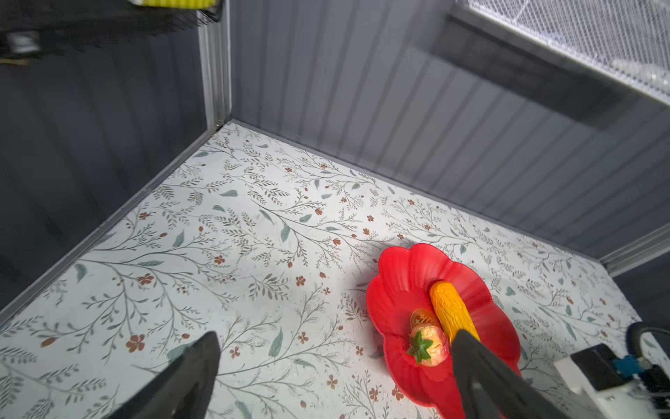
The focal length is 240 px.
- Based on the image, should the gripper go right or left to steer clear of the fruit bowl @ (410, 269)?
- Left.
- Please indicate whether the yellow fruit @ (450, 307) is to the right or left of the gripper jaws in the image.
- Right.
